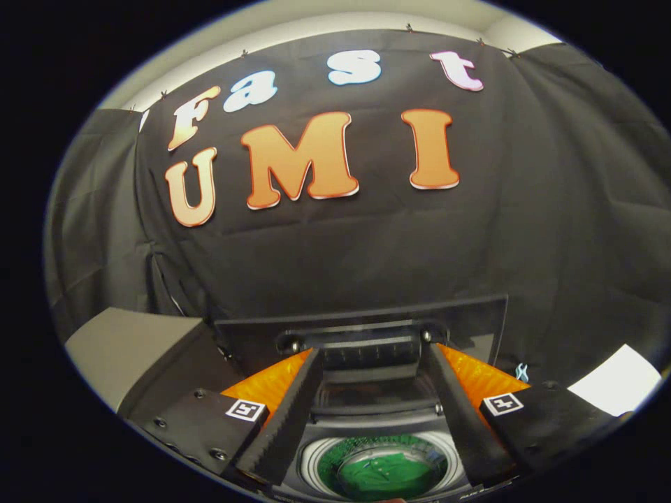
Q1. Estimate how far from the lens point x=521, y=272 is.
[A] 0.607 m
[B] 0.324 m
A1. A

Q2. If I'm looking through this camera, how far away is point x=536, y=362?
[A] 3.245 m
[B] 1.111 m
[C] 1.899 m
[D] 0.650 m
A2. D

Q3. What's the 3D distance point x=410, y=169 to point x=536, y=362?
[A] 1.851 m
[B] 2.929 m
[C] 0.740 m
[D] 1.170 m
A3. D

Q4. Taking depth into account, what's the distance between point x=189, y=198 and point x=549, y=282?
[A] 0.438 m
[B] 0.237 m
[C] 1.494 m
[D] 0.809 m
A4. C

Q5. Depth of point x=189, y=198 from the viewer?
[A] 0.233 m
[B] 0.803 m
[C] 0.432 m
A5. B

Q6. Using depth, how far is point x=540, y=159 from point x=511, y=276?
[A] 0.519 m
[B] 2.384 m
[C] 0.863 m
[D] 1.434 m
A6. A

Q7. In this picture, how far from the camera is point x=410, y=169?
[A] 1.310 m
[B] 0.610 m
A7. B

